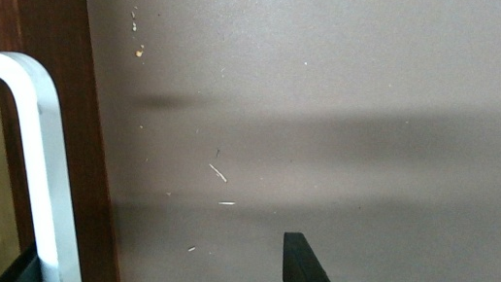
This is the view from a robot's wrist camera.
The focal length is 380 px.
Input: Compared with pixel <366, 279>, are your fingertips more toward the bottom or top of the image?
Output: top
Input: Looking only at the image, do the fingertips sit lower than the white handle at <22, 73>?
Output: yes
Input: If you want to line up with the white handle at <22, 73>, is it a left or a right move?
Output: left
